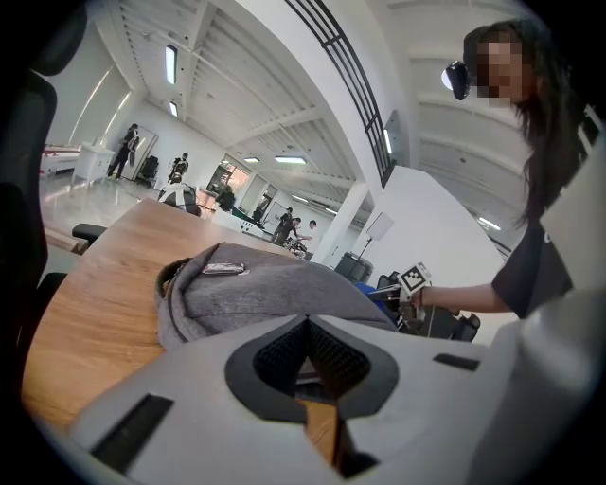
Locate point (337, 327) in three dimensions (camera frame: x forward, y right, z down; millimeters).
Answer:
(84, 21, 54)

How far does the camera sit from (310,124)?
1.97 meters

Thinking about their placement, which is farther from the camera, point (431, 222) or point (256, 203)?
point (256, 203)

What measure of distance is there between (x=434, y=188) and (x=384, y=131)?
1.70 meters

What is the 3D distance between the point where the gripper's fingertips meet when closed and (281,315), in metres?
0.07

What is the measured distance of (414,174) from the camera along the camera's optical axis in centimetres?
269.5

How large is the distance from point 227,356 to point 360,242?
10.377ft

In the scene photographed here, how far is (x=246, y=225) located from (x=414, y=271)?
4.02 meters

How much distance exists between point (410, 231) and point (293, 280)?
3.08m

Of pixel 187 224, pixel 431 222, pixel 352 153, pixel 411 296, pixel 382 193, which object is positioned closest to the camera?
pixel 411 296

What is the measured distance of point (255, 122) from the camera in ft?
8.16

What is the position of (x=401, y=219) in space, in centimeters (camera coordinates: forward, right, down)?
(262.3, 198.9, -51.4)

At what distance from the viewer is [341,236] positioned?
2.66 meters

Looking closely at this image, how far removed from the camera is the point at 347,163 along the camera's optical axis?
8.422 ft

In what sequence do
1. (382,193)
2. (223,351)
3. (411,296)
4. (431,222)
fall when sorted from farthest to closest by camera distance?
(382,193) → (431,222) → (411,296) → (223,351)

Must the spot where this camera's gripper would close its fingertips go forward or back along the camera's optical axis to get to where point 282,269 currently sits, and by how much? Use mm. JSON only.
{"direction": "forward", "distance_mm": 148}

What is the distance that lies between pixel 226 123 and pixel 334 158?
3018mm

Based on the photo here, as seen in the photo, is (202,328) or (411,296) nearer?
(202,328)

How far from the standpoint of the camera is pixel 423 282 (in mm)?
305

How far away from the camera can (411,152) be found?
9.993ft

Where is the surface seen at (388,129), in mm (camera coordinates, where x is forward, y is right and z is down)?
(2866, 2187, -3041)

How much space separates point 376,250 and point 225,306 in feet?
9.89

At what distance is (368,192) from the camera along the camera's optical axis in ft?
9.13

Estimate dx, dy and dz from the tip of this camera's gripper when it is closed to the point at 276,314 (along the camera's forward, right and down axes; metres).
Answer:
(0.052, -0.044, 0.033)

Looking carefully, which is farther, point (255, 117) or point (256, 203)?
point (256, 203)

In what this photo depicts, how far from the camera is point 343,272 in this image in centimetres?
237.2

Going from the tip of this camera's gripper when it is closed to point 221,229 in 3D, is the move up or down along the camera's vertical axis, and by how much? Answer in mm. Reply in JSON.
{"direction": "up", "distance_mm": 129}
